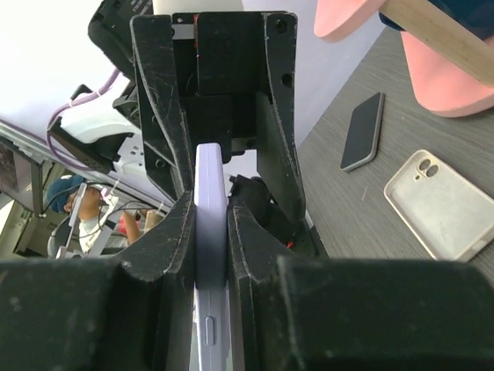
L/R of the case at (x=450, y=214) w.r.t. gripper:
right
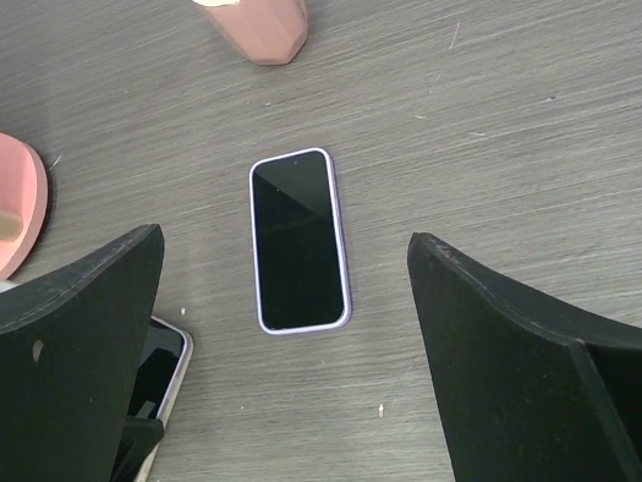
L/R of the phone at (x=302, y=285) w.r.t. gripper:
right
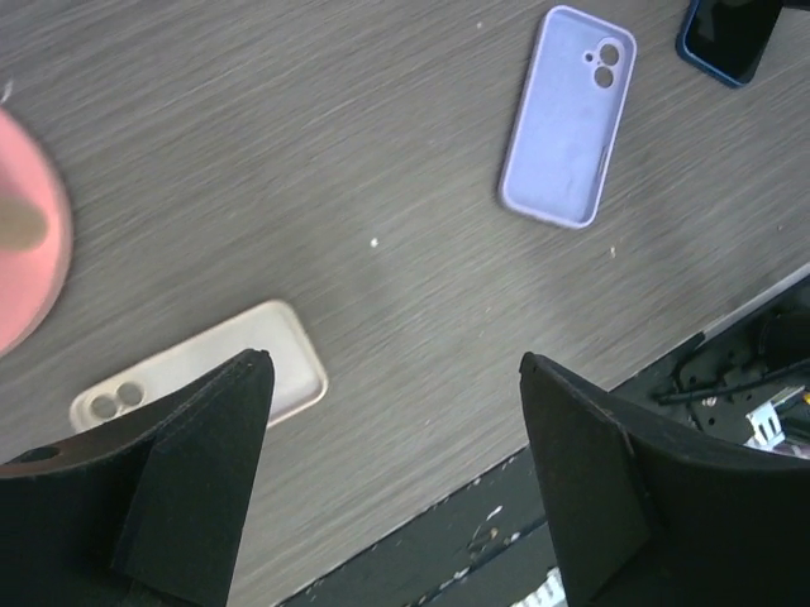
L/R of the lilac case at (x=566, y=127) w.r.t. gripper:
right
